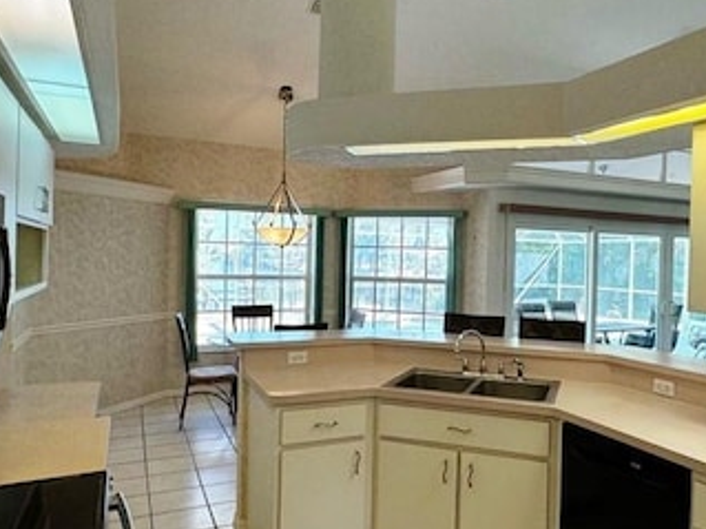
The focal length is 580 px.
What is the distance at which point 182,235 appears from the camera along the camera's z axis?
6308 mm

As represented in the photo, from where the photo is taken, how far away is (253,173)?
6.58 metres

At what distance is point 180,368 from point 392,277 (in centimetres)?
254

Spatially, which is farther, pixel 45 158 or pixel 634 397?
pixel 45 158

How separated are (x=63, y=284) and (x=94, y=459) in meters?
3.60

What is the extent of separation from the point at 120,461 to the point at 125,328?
1768 mm

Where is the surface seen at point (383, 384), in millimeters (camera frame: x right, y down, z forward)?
(171, 599, 2898)

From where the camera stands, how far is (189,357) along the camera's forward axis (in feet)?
17.7

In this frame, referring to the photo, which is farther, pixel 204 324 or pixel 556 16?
pixel 204 324

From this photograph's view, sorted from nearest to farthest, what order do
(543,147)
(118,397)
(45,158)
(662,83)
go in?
1. (662,83)
2. (543,147)
3. (45,158)
4. (118,397)

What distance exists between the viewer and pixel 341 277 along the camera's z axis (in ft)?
22.6

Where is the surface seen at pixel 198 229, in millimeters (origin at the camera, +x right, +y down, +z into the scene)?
(-1601, -373, 6376)

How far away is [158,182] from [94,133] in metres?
2.41

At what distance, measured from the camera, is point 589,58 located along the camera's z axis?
425 centimetres

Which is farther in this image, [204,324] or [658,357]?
[204,324]

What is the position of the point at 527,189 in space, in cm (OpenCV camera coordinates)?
(185, -78, 592)

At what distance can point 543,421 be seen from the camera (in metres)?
2.48

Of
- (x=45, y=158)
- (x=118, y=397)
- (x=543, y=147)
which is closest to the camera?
(x=543, y=147)

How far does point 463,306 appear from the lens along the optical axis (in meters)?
6.40

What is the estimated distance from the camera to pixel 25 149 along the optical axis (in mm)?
2855

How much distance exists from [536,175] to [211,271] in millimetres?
3571

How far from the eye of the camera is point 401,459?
2.77 meters

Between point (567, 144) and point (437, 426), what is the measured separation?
1403 millimetres
